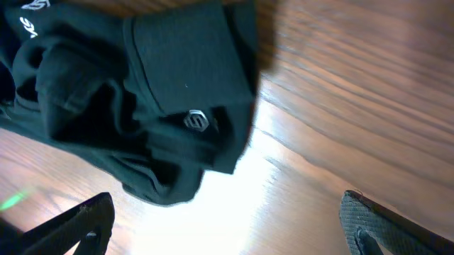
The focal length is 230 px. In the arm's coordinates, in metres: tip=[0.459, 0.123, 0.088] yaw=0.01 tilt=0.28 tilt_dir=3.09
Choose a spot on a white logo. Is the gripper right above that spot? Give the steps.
White logo: at (29, 27)
Where the gripper would land: (260, 122)
Offset right in the picture: about -0.185 m
Offset up in the picture: about 0.070 m
Picture right, in the arm's axes = (cos(yaw), sin(yaw)) = (cos(0.01), sin(0.01)) = (1.000, 0.010)
Picture up, in the arm's axes = (-sin(yaw), cos(yaw)) = (-0.010, 1.000)
Move = offset right * picture right + offset up * picture up = -0.185 * (1.000, 0.010) + 0.070 * (-0.010, 1.000) = (-0.186, 0.068) m
Target = tip + move = (0.459, 0.123) + (-0.186, 0.068) = (0.273, 0.191) m
Length of the move = sqrt((-0.186)^2 + 0.068^2) = 0.198 m
Lined up (within 0.02 m)? 0.198 >= 0.02, so no
